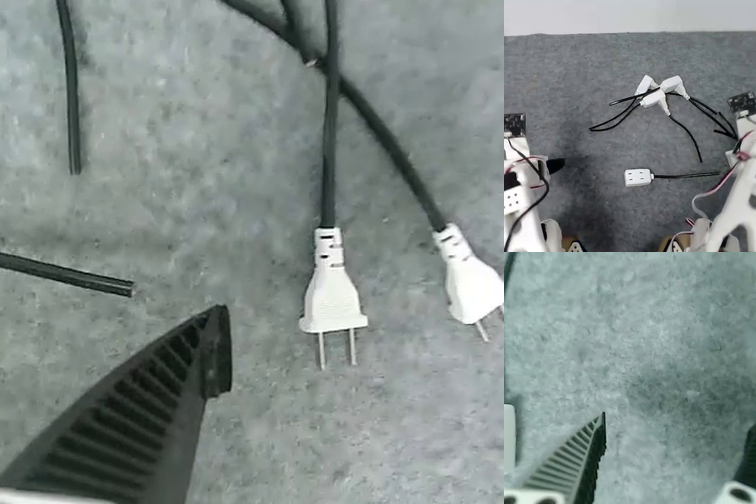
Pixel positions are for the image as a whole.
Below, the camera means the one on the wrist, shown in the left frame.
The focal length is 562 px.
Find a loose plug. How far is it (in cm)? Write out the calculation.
Pixel: (333, 298)
Edge pixels: (304, 306), (356, 290)
Size in pixels = sqrt((356 - 304)^2 + (306 - 290)^2) = 54 px
True size ≈ 2.1 cm
Distance = focal length * true size / size in pixels = 562 * 2.1 / 54 = 21.9 cm
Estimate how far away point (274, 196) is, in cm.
20.9
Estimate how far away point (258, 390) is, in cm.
21.7
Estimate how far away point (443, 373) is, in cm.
23.8
